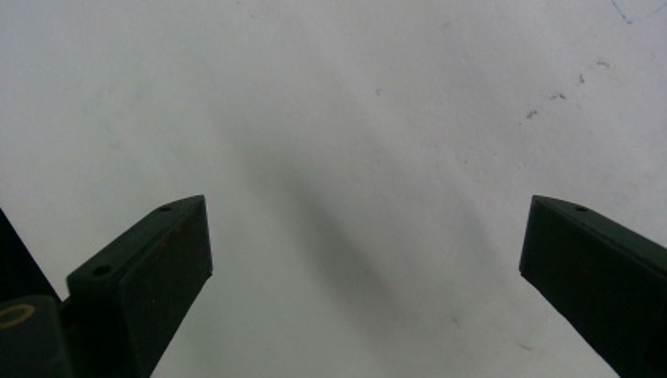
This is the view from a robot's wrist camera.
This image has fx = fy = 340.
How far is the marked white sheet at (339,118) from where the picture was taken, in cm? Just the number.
13.7

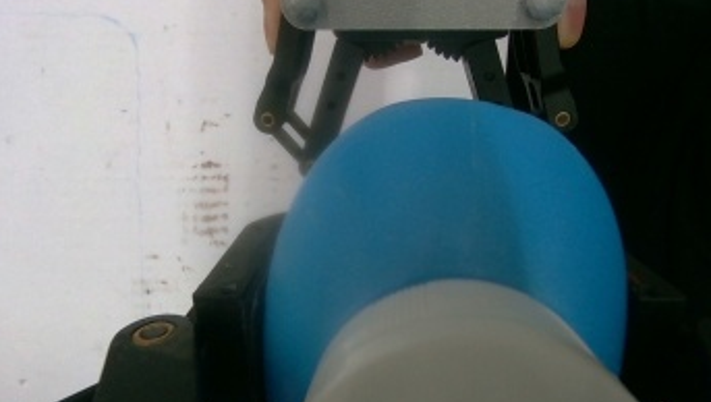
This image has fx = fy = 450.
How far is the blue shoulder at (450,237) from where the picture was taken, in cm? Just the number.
7.0

